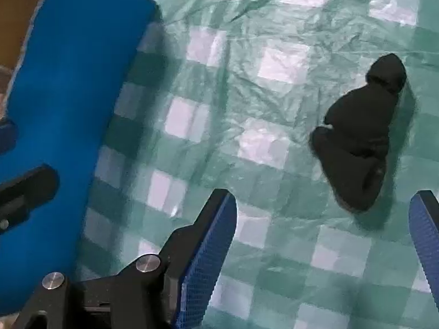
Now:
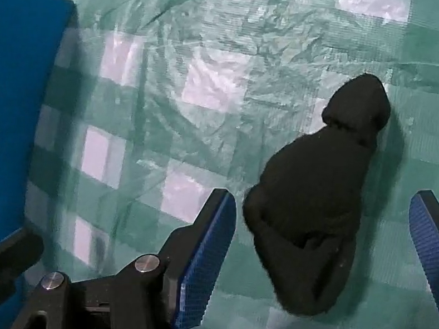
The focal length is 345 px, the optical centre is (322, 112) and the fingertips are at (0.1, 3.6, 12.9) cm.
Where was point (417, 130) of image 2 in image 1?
[423, 95]
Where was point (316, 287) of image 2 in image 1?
[361, 190]
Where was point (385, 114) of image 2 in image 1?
[404, 80]
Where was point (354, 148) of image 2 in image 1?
[387, 95]
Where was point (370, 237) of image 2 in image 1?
[393, 167]
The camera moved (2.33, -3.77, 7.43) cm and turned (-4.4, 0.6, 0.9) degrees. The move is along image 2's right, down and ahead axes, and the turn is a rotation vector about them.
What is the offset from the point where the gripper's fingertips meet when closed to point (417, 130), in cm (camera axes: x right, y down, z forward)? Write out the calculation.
Same point in image 1: (423, 95)
Lens distortion: small
With the camera's turn undone = (423, 95) rotated by (4.4, -0.6, -0.9) degrees = (419, 67)
Disparity in y = 67 - 130 = -63 px
Pixels from centre = 67 - 112 = -45 px
Depth = (focal length * move down - pixels from centre * move ahead) / disparity = (345 * (-3.77) - (-45) * 7.43) / (-63) = (-1300.65 - (-334.35)) / (-63) = -966.3 / (-63) = 15.3 cm
Right of the camera = (x - centre x) * depth / focal length = (417 - 322) * 15.3 / 345 = 4.2 cm
Down from the camera = (y - centre y) * depth / focal length = (130 - 112) * 15.3 / 345 = 0.8 cm
From the fingertips = (right, down, depth) - fingertips = (4.2, 0.8, 15.3) - (0.1, 3.6, 12.9) = (4.1, -2.8, 2.4) cm
Would the fingertips close on that exact spot? no
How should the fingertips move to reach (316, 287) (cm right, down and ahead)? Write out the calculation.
Same point in image 1: (361, 190)
Lens distortion: too large to triangulate
Depth by eye ≈ 11.4 cm
Right of the camera ≈ -0.2 cm
Down from the camera ≈ 6.4 cm
From the fingertips = (right, down, depth) - fingertips = (-0.2, 6.4, 11.4) - (0.1, 3.6, 12.9) = (-0.3, 2.8, -1.5) cm
Would the fingertips close on that exact spot? no
